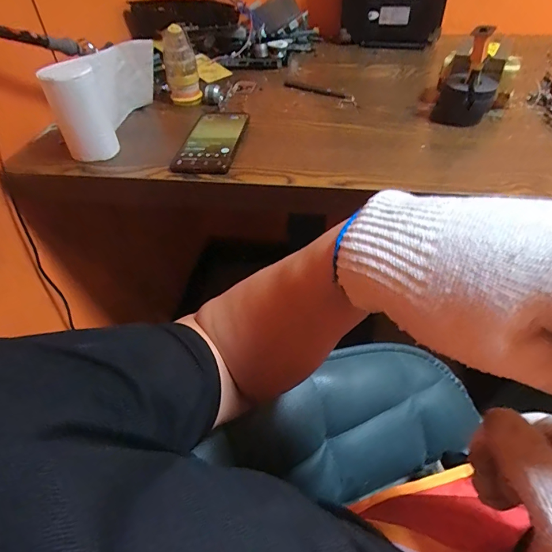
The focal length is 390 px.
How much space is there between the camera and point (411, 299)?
17.7cm

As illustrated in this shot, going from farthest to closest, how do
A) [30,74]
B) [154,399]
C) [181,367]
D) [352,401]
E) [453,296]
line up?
[30,74], [352,401], [181,367], [154,399], [453,296]

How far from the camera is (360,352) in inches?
18.41

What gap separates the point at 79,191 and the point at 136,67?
0.20 m

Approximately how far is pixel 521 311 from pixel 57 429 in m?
0.21

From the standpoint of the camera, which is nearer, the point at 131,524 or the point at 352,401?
the point at 131,524

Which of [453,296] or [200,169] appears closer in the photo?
[453,296]

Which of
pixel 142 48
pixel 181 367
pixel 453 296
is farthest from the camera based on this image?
pixel 142 48

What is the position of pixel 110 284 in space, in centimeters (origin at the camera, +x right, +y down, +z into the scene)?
(-32.9, 1.7, 77.5)

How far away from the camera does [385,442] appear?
467 mm

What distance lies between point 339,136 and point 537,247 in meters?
0.41

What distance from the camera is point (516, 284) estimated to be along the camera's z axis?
0.15 meters

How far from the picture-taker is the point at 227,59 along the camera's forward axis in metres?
0.73

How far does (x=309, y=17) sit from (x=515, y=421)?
818mm

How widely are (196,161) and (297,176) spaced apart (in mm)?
125

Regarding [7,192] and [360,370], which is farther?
[7,192]

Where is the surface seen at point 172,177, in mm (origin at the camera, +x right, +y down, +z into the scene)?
(-130, -124, 493)

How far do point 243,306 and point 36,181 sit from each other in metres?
0.43

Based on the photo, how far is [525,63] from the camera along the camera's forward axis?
0.67 m

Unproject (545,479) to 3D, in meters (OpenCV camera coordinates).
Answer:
(0.127, 0.095, 0.183)

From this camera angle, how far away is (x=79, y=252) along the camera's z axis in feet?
2.35

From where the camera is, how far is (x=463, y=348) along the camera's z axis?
0.18m

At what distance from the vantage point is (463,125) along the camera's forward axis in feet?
1.77
